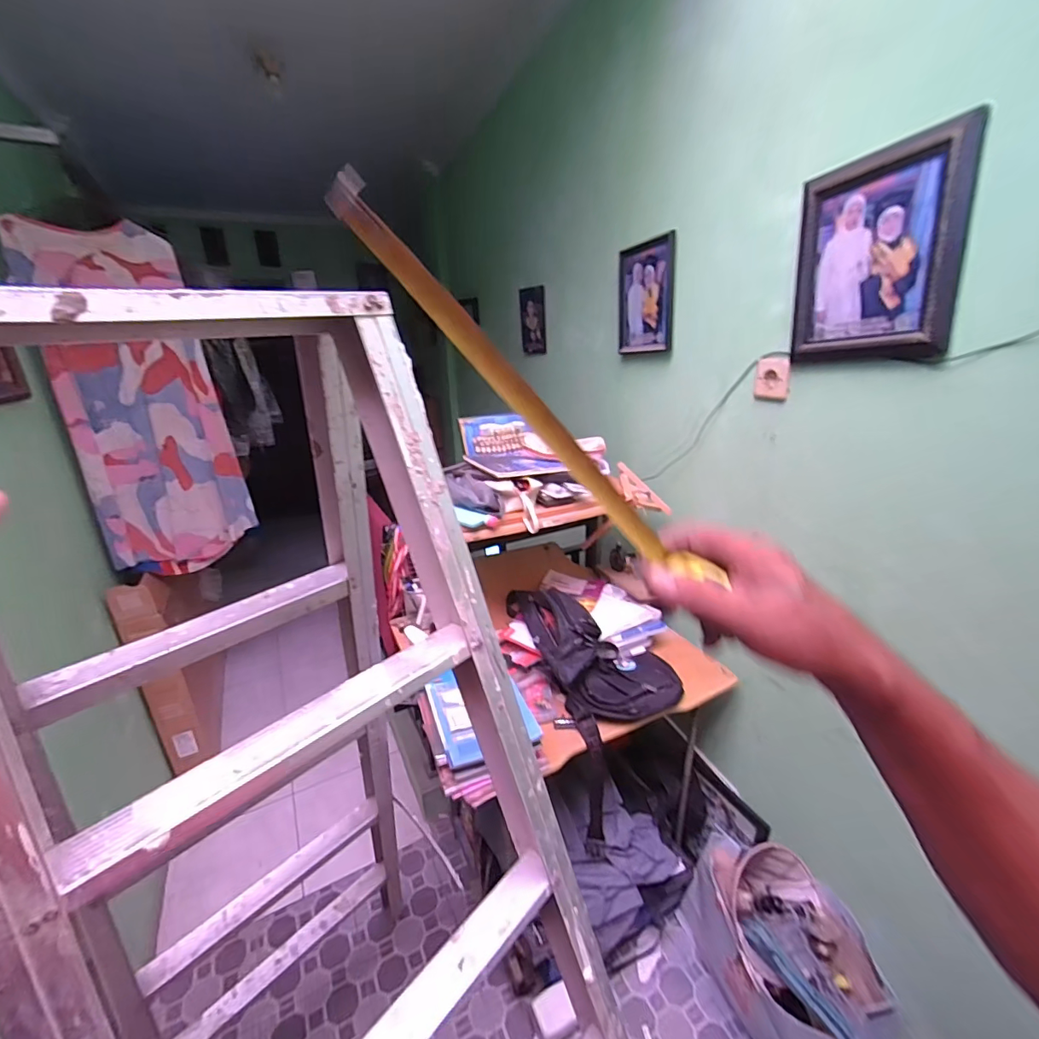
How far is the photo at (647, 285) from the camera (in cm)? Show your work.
Edges: (647, 240), (647, 353)
Actual size ≈ 31.1 cm
Apparent size = 353 − 240 = 113 px
Focal length ≈ 480 px
Depth = focal length × actual size ÷ apparent size = 480 × 31.1 ÷ 113 = 132.1 cm
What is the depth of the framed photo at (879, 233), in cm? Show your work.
Edges: (966, 111), (921, 360)
Actual size ≈ 41.6 cm
Apparent size = √((966 − 921)² + (360 − 111)²) = 253 px
Depth = focal length × actual size ÷ apparent size = 480 × 41.6 ÷ 253 = 78.9 cm
